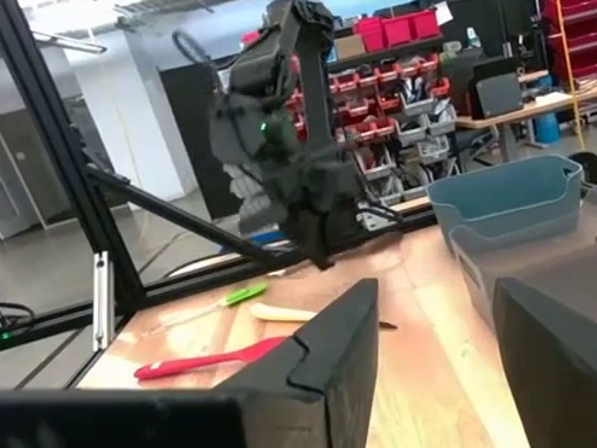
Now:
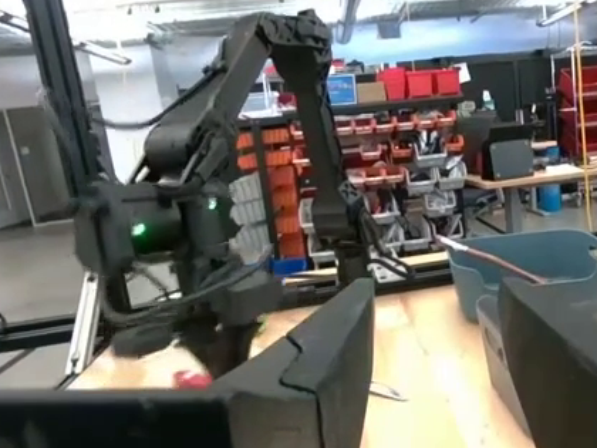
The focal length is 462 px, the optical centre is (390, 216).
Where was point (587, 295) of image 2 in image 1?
[563, 213]
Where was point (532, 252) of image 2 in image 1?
[508, 181]
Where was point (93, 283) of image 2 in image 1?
[103, 267]
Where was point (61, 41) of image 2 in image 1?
[24, 40]
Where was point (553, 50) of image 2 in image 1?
out of view
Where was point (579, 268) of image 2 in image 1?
[553, 189]
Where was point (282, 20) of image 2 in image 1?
moved
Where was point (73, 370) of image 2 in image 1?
[99, 347]
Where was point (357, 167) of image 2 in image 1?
[347, 124]
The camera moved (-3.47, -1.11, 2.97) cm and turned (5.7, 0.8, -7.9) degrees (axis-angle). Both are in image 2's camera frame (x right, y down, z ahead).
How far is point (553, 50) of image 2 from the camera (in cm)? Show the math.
In image 1: out of view, so can't triangulate
Depth ≈ 514.2 cm
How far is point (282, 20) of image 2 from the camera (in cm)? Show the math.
In image 1: it moved, so can't triangulate
Depth ≈ 56.1 cm
